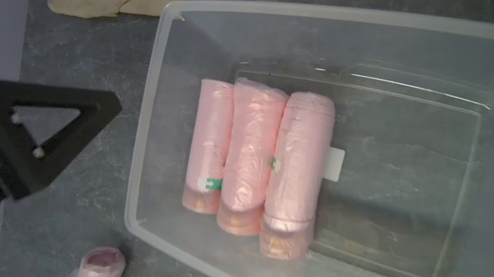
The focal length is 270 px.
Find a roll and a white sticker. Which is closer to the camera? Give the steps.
Roll: pixel (303, 140), depth ≈ 21.7 cm
White sticker: pixel (335, 156), depth ≈ 26.1 cm
Compare the depths: 21.7 < 26.1
Closer: roll
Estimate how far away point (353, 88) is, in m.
0.255
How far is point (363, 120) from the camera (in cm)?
25.3
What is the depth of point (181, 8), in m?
0.208
